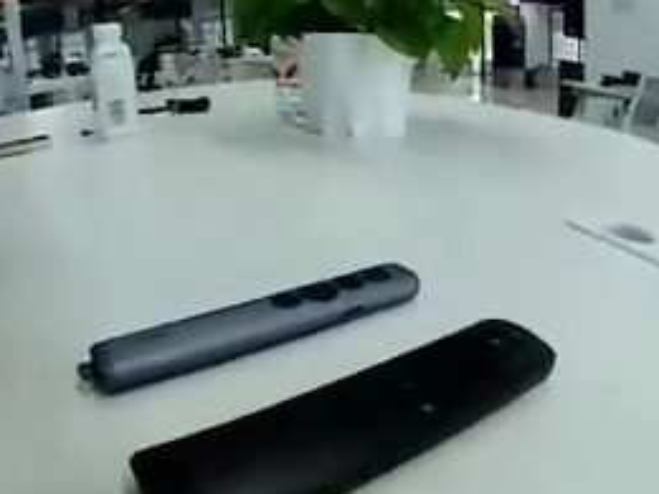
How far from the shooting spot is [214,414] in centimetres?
16.8

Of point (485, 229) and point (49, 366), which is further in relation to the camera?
point (485, 229)

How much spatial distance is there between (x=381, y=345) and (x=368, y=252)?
10.1 cm

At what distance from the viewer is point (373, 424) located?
150 millimetres

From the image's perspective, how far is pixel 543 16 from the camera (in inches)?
212.85

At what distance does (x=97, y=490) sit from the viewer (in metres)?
0.130

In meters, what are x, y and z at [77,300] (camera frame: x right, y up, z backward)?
(-0.125, -0.026, -0.245)

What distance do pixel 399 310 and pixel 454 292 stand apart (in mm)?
37

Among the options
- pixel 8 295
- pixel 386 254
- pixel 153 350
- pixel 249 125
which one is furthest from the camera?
pixel 249 125

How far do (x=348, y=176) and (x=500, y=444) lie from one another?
1.153 ft

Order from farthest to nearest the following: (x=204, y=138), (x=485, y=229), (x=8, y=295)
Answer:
(x=204, y=138) → (x=485, y=229) → (x=8, y=295)

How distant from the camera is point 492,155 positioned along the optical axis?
1.949ft

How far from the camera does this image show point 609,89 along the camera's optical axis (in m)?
3.042

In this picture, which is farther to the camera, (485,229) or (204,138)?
(204,138)

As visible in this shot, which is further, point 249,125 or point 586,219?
point 249,125

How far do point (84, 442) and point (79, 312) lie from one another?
0.098 m

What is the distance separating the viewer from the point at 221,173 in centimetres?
49.1

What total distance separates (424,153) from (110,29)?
0.458 meters

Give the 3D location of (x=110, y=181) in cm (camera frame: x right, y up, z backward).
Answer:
(-20.7, 6.6, -47.9)

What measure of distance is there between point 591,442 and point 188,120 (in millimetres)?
846

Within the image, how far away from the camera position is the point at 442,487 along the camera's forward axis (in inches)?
5.56

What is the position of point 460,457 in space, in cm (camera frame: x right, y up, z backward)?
(4.3, -6.3, -15.4)

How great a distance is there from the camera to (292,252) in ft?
1.007
